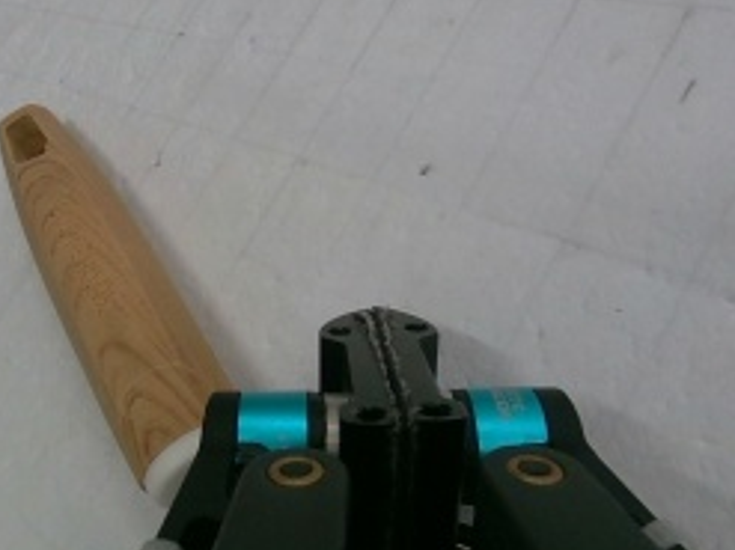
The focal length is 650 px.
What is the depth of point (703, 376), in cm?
9.0
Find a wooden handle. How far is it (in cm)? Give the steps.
Pixel: (99, 301)
Edges: (65, 319), (166, 271)
Span in the image = √((166 - 65)² + (319 - 271)²) = 112 px
True span ≈ 2.3 cm
Depth = focal length · true span / span in the image = 650 · 2.3 / 112 = 13.3 cm
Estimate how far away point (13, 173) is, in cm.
16.1
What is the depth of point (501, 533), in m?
0.064
